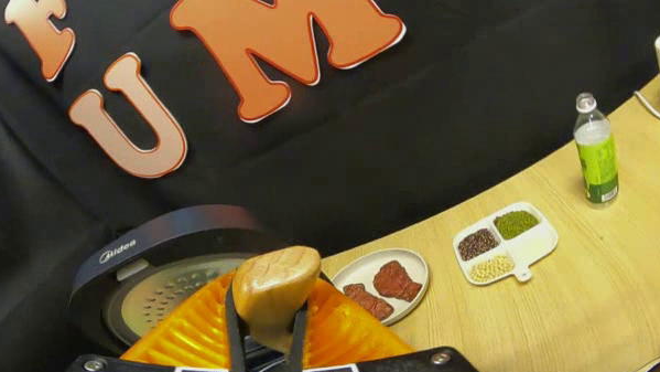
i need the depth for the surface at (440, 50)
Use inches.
23.3 inches.
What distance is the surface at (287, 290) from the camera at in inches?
4.6 inches.
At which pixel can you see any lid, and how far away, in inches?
(170, 266), 8.9 inches
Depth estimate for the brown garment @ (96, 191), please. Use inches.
I can't answer that: there isn't a brown garment in the photo.
